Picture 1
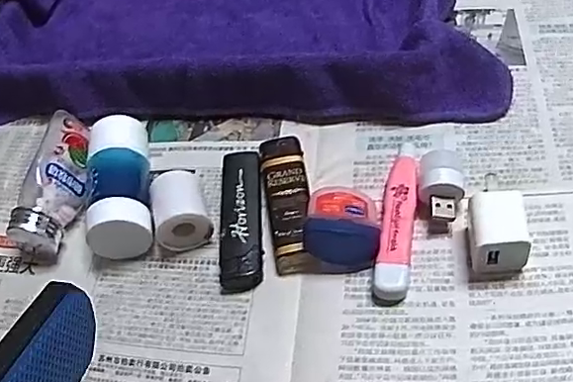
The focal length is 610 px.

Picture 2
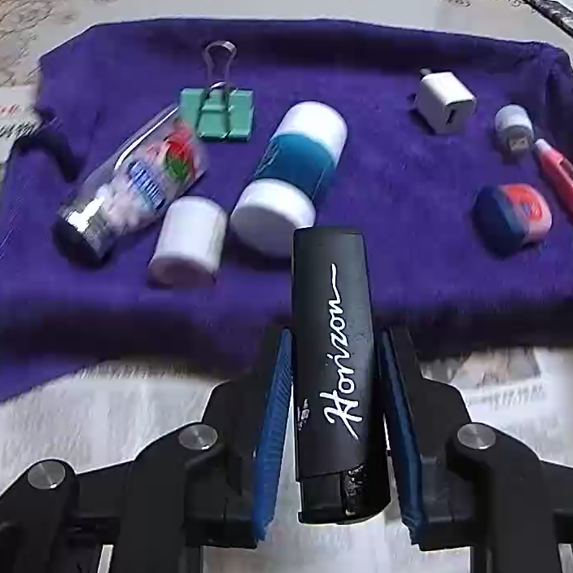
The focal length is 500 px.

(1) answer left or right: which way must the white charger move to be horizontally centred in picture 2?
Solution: left
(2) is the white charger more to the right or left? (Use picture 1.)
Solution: right
